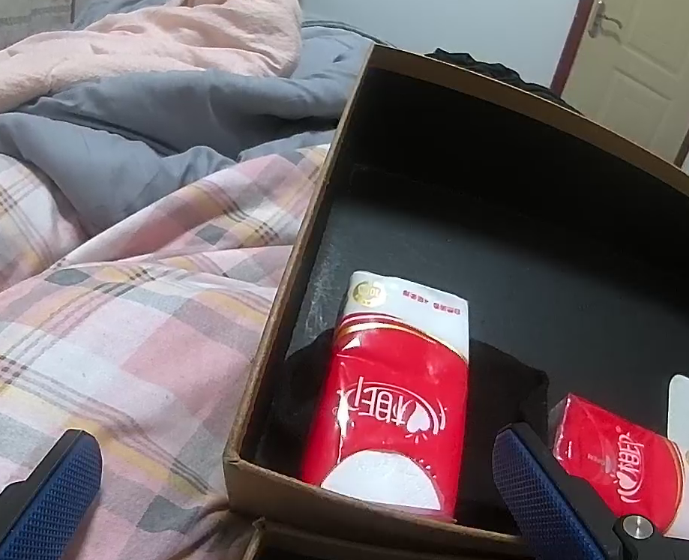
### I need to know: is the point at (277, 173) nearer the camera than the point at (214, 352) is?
no

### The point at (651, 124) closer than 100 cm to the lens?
no

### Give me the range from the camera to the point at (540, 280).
The camera sees the point at (540, 280) at a depth of 25.9 cm.

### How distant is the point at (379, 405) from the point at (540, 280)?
The segment joining the point at (540, 280) and the point at (379, 405) has a length of 15.9 cm.

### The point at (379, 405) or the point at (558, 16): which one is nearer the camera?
Between the point at (379, 405) and the point at (558, 16), the one closer to the camera is the point at (379, 405).

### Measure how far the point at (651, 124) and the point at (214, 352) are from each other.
From the point at (651, 124) to the point at (214, 352) it is 279.0 cm.

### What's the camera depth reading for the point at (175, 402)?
The point at (175, 402) is at a depth of 14.3 cm.

